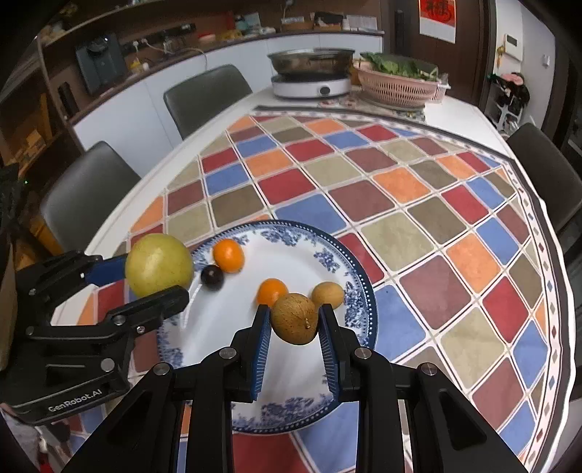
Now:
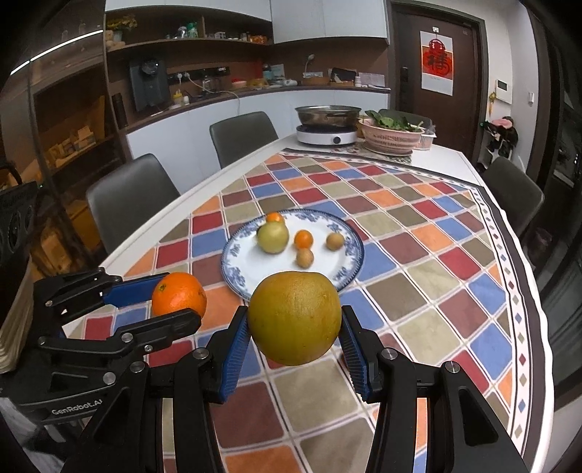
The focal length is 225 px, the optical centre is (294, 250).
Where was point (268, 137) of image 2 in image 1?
[239, 93]
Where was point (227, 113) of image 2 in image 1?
[193, 73]
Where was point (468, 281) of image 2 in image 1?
[515, 340]
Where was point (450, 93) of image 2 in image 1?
[452, 40]
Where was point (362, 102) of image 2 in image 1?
[352, 45]
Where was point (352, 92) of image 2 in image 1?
[340, 36]
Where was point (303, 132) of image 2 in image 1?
[280, 83]
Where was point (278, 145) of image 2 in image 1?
[249, 103]
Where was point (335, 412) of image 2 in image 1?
out of view
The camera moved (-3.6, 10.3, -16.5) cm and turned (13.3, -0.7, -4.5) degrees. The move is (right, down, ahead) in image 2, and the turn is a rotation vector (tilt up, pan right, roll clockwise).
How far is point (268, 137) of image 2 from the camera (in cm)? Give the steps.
In image 1: (239, 93)
Lens distortion: too large to triangulate
Estimated depth ≈ 102.2 cm
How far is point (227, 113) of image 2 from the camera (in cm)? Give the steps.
In image 1: (193, 73)
Lens distortion: too large to triangulate
Estimated depth ≈ 119.0 cm
